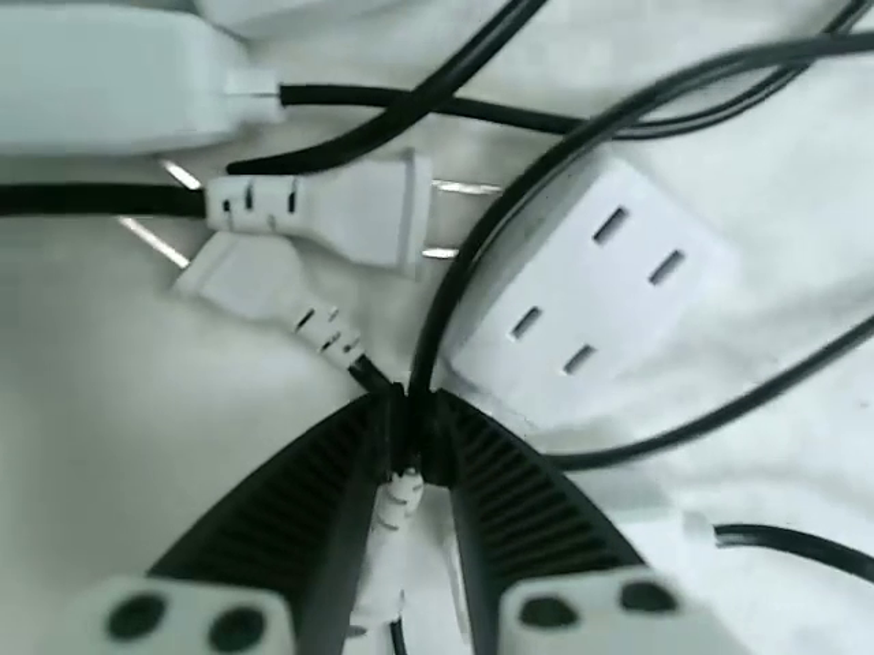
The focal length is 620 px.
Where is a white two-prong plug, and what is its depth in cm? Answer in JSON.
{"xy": [329, 210], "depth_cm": 11.7}
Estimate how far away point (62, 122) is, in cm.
10.0
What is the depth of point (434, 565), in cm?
15.9
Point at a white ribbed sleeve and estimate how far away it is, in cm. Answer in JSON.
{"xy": [398, 516], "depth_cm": 13.2}
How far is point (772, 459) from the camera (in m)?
0.141
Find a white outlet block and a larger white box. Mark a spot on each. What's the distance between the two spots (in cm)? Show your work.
White outlet block: pixel (587, 292), depth ≈ 11.8 cm
Larger white box: pixel (111, 75), depth ≈ 9.8 cm
Offset across the image ≈ 8.7 cm
Depth offset = 11.8 − 9.8 = 2.0 cm
Straight-line distance = √(offset across the image² + depth offset²) = √(8.7² + 2.0²) = 8.9 cm
